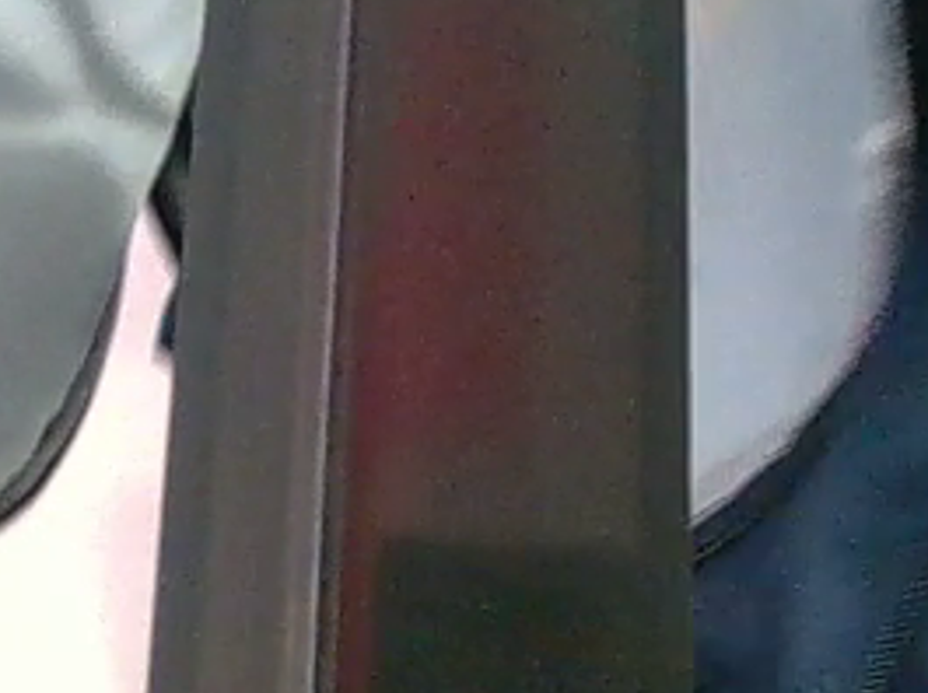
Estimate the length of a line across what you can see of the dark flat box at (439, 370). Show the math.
Physical size ~ 2.6 cm
Endpoints: (176, 370), (684, 370)
Size in pixels = 684 - 176 = 508 px
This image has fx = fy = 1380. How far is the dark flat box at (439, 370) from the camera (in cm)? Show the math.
Distance = focal length * physical size / size in pixels = 1380 * 2.6 / 508 = 7.1 cm
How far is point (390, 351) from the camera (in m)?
0.070
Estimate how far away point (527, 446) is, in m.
0.069
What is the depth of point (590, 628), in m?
0.067
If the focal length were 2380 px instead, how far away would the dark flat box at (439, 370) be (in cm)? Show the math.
Distance = focal length * physical size / size in pixels = 2380 * 2.6 / 508 = 12.2 cm
